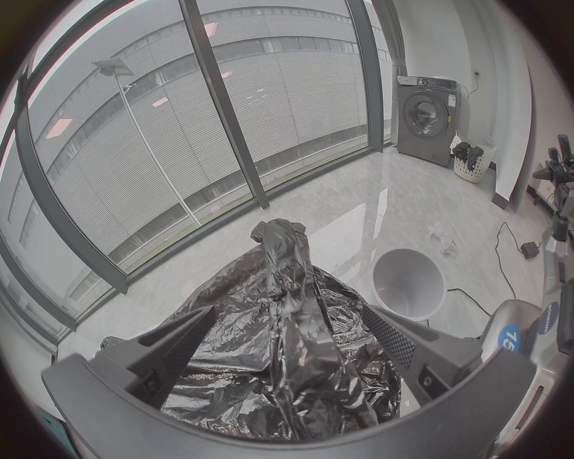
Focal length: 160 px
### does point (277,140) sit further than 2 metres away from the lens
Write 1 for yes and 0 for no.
0

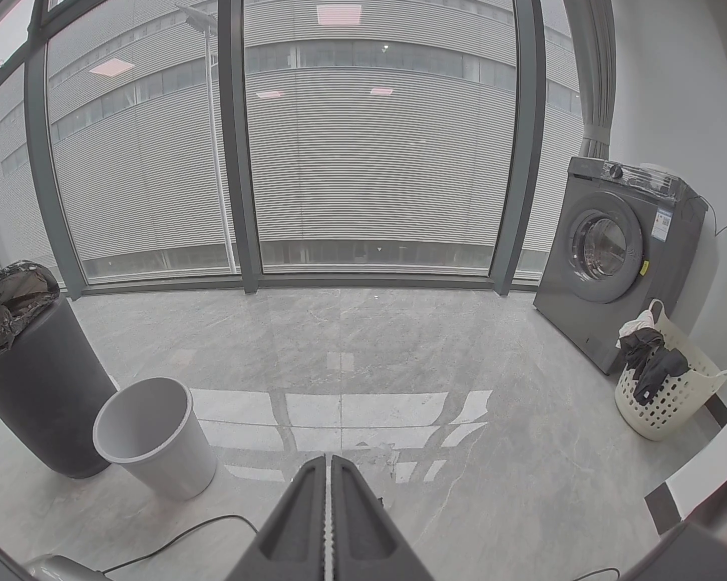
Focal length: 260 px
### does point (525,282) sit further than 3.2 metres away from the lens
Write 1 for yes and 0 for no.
0

